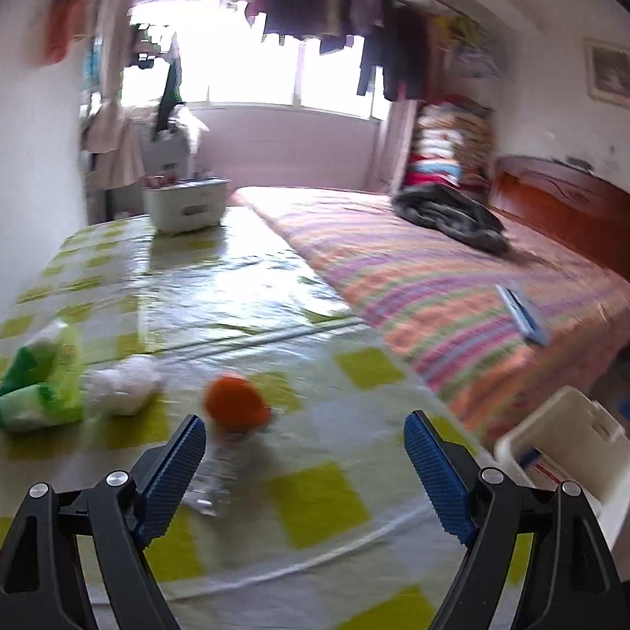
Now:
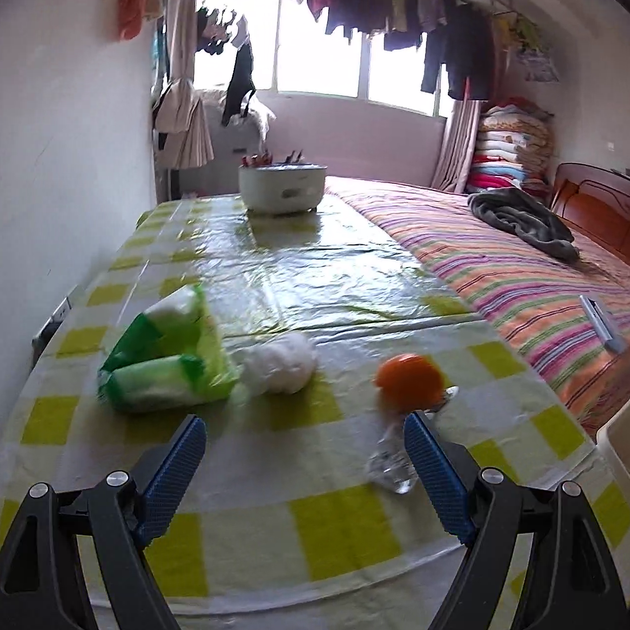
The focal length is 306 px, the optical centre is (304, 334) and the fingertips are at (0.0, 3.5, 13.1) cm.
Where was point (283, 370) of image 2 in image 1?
[109, 394]
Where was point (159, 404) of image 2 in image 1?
[23, 426]
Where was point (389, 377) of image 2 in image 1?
[211, 398]
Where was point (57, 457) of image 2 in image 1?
out of view
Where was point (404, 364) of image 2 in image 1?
[224, 385]
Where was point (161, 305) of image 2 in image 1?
[38, 337]
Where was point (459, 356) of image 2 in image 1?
[319, 368]
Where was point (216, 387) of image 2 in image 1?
[67, 411]
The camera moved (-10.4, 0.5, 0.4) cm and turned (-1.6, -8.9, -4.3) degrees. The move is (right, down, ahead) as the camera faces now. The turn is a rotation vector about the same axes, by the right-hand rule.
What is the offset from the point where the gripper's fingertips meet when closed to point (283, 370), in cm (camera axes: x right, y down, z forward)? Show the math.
In image 1: (109, 394)
Lens distortion: too large to triangulate
Depth by eye ≈ 21.5 cm
Right of the camera = (x − centre x) × depth / focal length = (283 − 304) × 21.5 / 306 = -1.5 cm
Down from the camera = (y − centre y) × depth / focal length = (370 − 334) × 21.5 / 306 = 2.5 cm
From the fingertips = (right, down, depth) − fingertips = (-1.5, 2.5, 21.5) − (0.0, 3.5, 13.1) = (-1.5, -1.0, 8.4) cm
Would closing now pinch that exact spot? no
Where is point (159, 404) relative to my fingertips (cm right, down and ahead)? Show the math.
In image 1: (23, 426)
Lens distortion: too large to triangulate
Depth by eye ≈ 20.0 cm
Right of the camera ≈ -10.6 cm
Down from the camera ≈ 5.1 cm
From the fingertips = (right, down, depth) − fingertips = (-10.6, 5.1, 20.0) − (0.0, 3.5, 13.1) = (-10.6, 1.6, 6.9) cm
Would closing now pinch that exact spot? no
